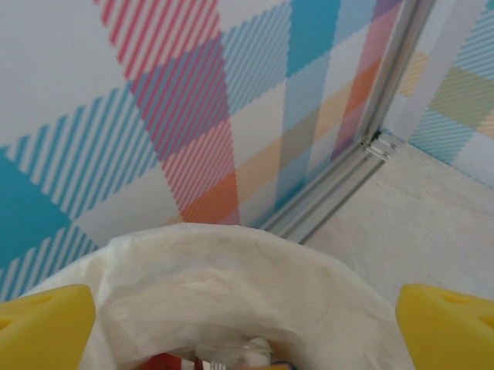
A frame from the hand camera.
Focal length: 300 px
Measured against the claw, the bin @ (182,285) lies left.
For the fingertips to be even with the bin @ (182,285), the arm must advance 0.11 metres.
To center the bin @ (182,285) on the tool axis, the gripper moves 0.05 metres left and 0.10 metres down.
